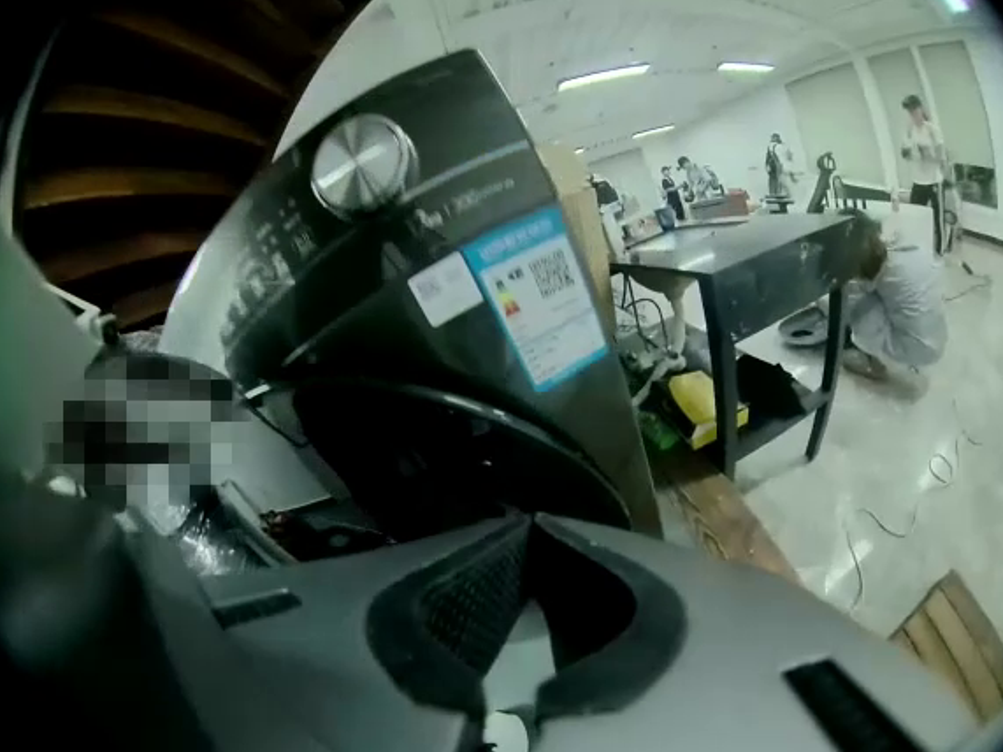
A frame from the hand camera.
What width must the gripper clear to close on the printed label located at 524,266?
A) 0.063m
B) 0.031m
A
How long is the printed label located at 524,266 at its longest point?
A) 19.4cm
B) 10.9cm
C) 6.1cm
B
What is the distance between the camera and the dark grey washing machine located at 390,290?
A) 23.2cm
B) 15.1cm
B
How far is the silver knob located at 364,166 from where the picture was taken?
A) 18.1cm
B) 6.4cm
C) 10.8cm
C
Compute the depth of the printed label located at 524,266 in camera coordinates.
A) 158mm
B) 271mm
A
